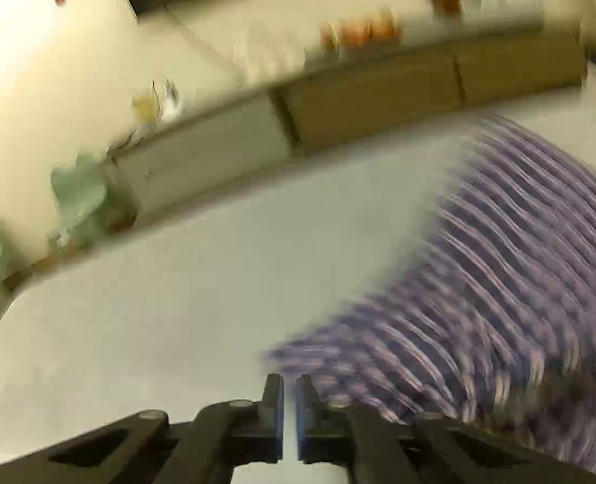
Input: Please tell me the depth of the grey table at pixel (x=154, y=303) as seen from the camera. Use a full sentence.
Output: The grey table at pixel (x=154, y=303) is at a depth of 0.353 m.
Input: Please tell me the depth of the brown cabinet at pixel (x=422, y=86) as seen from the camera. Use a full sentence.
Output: The brown cabinet at pixel (x=422, y=86) is at a depth of 1.187 m.
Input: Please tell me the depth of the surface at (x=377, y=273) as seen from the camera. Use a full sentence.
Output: The surface at (x=377, y=273) is at a depth of 0.286 m.
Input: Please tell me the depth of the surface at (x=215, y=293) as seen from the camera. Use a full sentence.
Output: The surface at (x=215, y=293) is at a depth of 0.332 m.
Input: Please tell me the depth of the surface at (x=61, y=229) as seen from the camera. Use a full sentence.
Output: The surface at (x=61, y=229) is at a depth of 1.429 m.
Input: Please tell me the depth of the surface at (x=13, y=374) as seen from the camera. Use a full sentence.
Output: The surface at (x=13, y=374) is at a depth of 0.344 m.
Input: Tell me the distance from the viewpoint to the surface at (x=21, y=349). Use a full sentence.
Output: The surface at (x=21, y=349) has a depth from the camera of 0.379 m.
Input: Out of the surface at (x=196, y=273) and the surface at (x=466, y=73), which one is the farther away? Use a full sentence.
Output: Of the surface at (x=196, y=273) and the surface at (x=466, y=73), the one with the larger depth is the surface at (x=466, y=73).
